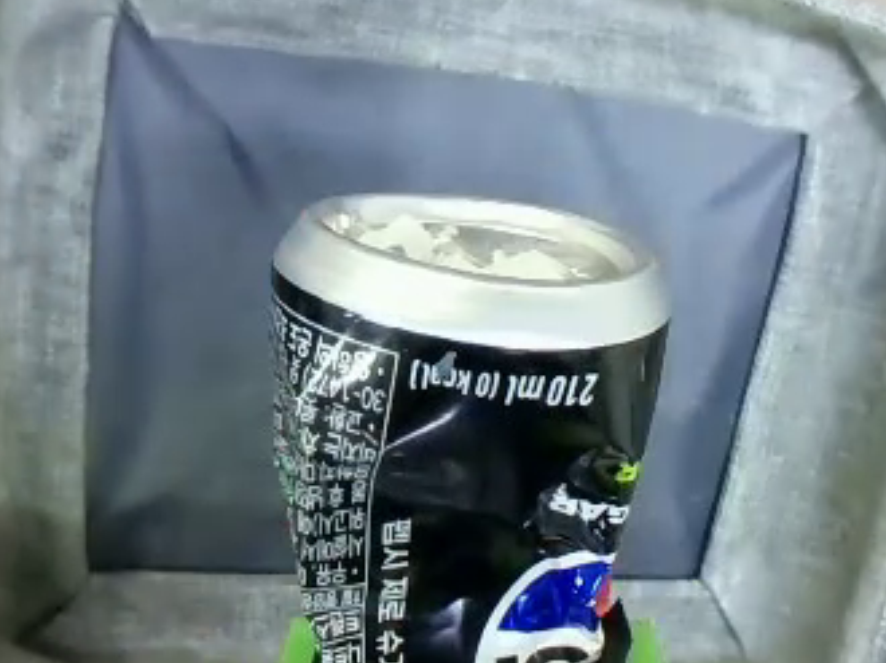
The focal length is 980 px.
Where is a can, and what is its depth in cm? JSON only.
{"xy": [471, 344], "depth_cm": 10.2}
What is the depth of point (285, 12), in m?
0.239
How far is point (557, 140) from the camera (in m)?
0.267
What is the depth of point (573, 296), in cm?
10.5
